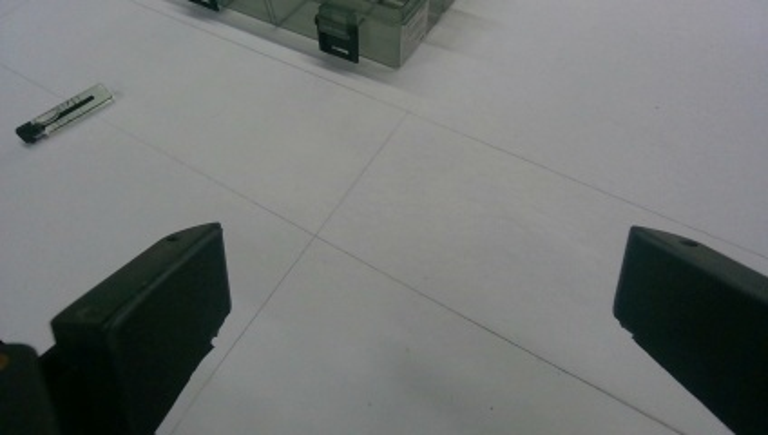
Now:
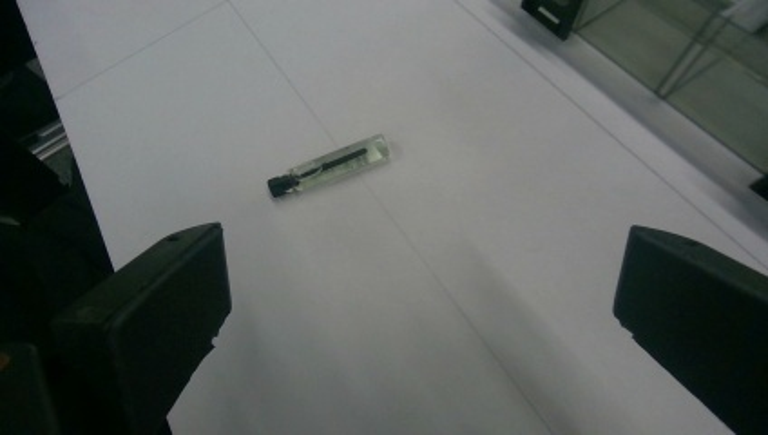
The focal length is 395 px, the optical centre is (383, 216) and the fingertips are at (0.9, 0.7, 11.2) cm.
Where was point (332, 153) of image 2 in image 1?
[63, 103]
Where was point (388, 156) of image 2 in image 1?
[112, 98]
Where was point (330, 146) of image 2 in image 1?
[57, 100]
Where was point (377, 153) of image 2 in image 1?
[102, 97]
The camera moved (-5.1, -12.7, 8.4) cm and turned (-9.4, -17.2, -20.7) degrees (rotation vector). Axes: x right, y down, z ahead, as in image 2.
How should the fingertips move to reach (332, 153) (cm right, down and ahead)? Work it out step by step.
In image 1: (63, 103)
Lens distortion: small
With the camera's turn undone = (63, 103) rotated by (9.4, 17.2, 20.7) degrees = (270, -26)
Parallax in y = -26 − 153 = -179 px
Pixels from centre = -26 − 216 = -242 px
Depth = (focal length × move down − pixels from centre × move ahead) ÷ parallax = (395 × (-12.7) − (-242) × 8.4) ÷ (-179) = (-5016.5 − (-2032.8)) ÷ (-179) = -2983.7 ÷ (-179) = 16.7 cm
Right of the camera = (x − centre x) × depth ÷ focal length = (332 − 383) × 16.7 ÷ 395 = -2.2 cm
Down from the camera = (y − centre y) × depth ÷ focal length = (153 − 216) × 16.7 ÷ 395 = -2.7 cm
Offset = (right, down, depth) − fingertips = (-2.2, -2.7, 16.7) − (0.9, 0.7, 11.2) = (-3.1, -3.4, 5.5) cm
Would the fingertips close on that exact spot? no
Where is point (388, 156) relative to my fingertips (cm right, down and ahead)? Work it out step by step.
In image 1: (112, 98)
Lens distortion: small
With the camera's turn undone = (112, 98) rotated by (9.4, 17.2, 20.7) degrees = (309, -21)
Parallax in y = -21 − 156 = -177 px
Pixels from centre = -21 − 216 = -237 px
Depth = (focal length × move down − pixels from centre × move ahead) ÷ parallax = (395 × (-12.7) − (-237) × 8.4) ÷ (-177) = (-5016.5 − (-1990.8)) ÷ (-177) = -3025.7 ÷ (-177) = 17.1 cm
Right of the camera = (x − centre x) × depth ÷ focal length = (388 − 383) × 17.1 ÷ 395 = 0.2 cm
Down from the camera = (y − centre y) × depth ÷ focal length = (156 − 216) × 17.1 ÷ 395 = -2.6 cm
Offset = (right, down, depth) − fingertips = (0.2, -2.6, 17.1) − (0.9, 0.7, 11.2) = (-0.7, -3.3, 5.9) cm
Would the fingertips close on that exact spot? no
